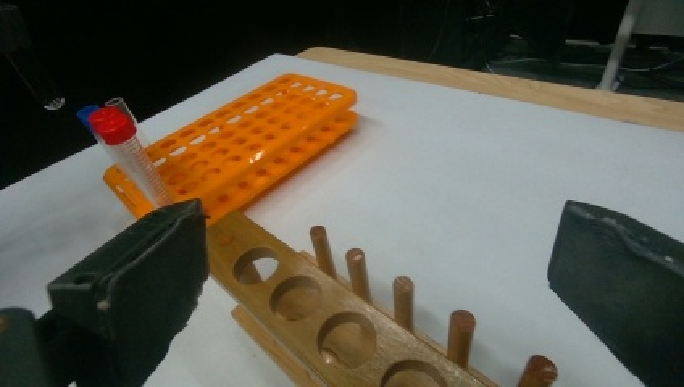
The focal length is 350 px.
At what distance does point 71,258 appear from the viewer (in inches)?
12.62

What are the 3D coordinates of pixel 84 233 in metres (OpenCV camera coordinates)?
(-0.255, 0.039, 0.345)

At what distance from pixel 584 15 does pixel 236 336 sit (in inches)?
86.66

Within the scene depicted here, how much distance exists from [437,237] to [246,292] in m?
0.16

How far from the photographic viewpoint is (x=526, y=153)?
326 mm

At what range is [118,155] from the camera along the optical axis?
23.8cm

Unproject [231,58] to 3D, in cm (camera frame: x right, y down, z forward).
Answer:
(-38.6, -47.9, 123.3)

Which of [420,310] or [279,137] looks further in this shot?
[279,137]

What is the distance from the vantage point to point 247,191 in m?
0.32

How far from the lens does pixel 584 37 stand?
1.78m

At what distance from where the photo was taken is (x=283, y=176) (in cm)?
36.0

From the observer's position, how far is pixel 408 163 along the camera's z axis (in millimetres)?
344

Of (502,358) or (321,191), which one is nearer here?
(502,358)

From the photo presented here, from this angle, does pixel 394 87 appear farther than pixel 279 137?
Yes

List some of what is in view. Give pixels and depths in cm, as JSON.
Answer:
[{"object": "red-capped tube", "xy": [121, 141], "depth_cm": 23.0}, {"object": "orange rack", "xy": [250, 137], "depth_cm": 33.6}]

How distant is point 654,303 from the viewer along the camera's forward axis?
62mm

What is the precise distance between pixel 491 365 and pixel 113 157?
276mm

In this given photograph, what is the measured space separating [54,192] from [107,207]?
0.10 meters
